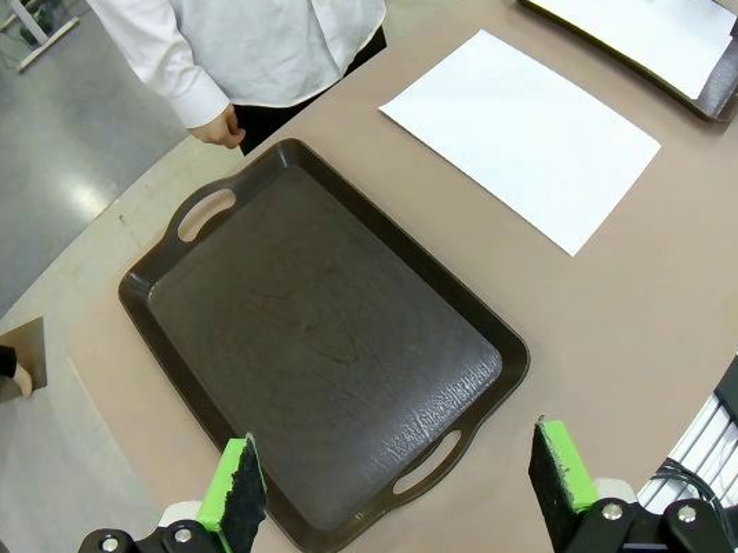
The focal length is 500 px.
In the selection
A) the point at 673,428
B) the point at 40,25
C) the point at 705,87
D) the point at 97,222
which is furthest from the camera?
the point at 40,25

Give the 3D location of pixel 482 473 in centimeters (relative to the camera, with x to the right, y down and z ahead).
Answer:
(10.8, 18.8, 44.3)

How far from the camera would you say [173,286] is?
22.06 inches

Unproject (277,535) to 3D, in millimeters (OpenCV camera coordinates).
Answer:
(-90, 257, 445)

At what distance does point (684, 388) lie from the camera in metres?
0.441

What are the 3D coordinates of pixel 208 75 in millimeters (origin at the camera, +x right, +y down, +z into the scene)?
(-247, -312, 704)

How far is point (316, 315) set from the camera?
0.522 m

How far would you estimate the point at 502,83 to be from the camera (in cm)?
60.9

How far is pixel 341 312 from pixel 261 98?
0.446 m

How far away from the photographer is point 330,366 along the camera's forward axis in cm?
50.1

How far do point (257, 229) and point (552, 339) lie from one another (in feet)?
1.149

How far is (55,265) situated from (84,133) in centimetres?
67.0

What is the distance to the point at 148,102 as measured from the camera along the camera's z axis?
1.946 metres

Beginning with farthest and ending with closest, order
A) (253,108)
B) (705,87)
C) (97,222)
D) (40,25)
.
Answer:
(40,25)
(97,222)
(253,108)
(705,87)

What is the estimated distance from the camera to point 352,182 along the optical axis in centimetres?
58.2

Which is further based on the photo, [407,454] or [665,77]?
[665,77]

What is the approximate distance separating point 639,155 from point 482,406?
14.50 inches

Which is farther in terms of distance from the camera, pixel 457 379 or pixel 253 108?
pixel 253 108

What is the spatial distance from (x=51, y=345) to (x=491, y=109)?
1674mm

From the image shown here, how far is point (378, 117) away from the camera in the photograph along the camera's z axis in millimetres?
614

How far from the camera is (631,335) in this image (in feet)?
1.545

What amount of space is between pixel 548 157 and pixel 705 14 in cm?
46.4

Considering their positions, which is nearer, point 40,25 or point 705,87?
point 705,87
